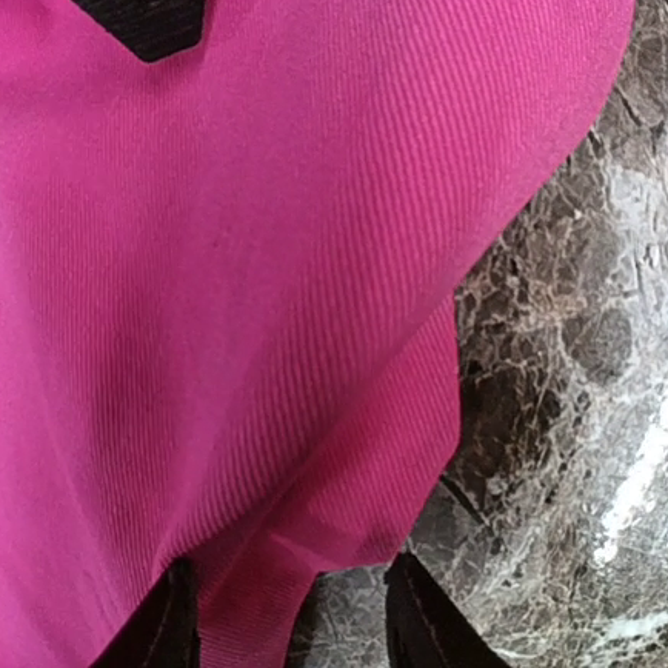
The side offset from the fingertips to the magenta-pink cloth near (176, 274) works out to 1.1 in to the left.
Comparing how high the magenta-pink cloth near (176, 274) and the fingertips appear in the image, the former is higher.
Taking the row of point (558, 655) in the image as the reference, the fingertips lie above it.
